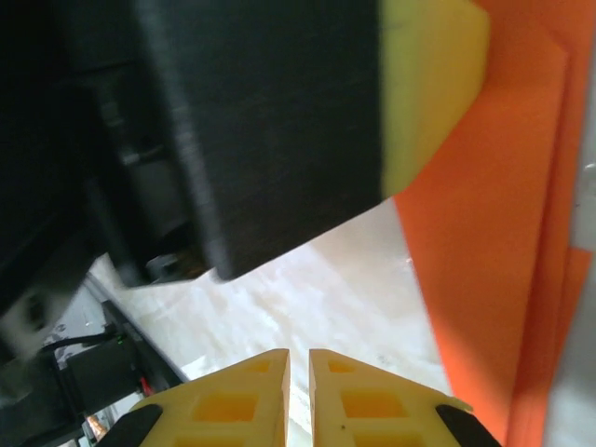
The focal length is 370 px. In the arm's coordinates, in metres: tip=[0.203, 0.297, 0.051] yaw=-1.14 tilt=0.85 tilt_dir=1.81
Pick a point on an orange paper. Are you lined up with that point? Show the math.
Orange paper: at (472, 209)
Spot straight below the gripper: (393, 309)
Error right in the picture ~ 0.021 m
Error up in the picture ~ 0.038 m
Picture right, in the arm's axes = (cos(yaw), sin(yaw)) = (cos(-1.14), sin(-1.14)) = (0.418, -0.909)
Picture up, in the arm's axes = (-sin(yaw), cos(yaw)) = (0.909, 0.418)
Move = error right * picture right + error up * picture up = 0.021 * (0.418, -0.909) + 0.038 * (0.909, 0.418) = (0.043, -0.003) m
Target = tip + move = (0.203, 0.297) + (0.043, -0.003) = (0.246, 0.294) m
Length of the move = sqrt(0.043**2 + (-0.003)**2) = 0.043 m
Lined up (within 0.02 m)? 0.043 >= 0.02, so no
